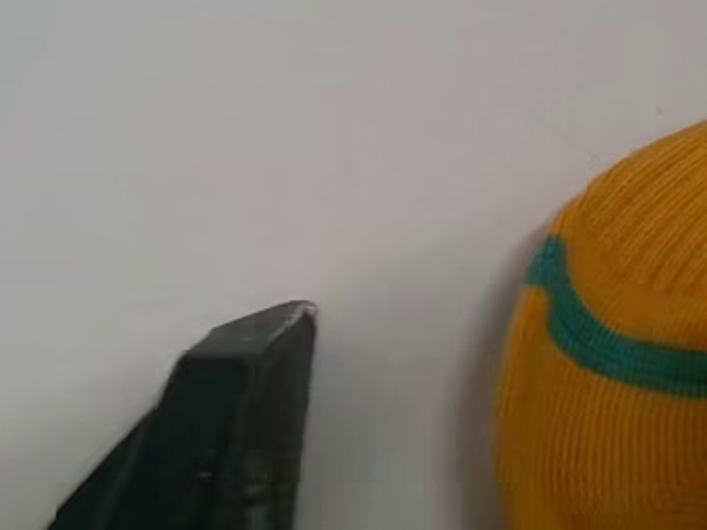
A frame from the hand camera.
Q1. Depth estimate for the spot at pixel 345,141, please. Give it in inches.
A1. 4.8

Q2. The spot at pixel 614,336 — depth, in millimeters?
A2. 97

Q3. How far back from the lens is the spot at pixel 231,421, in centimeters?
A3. 7.0

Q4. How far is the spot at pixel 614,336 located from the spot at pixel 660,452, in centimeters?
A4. 1.5

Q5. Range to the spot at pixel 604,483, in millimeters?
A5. 88

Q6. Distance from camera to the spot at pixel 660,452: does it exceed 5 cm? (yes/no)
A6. yes

